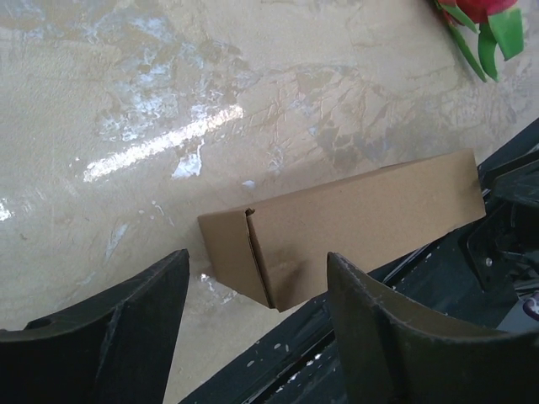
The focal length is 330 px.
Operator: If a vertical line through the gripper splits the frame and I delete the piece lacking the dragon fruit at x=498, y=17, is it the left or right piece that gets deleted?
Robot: left
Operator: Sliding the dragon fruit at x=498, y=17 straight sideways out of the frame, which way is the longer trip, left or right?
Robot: left
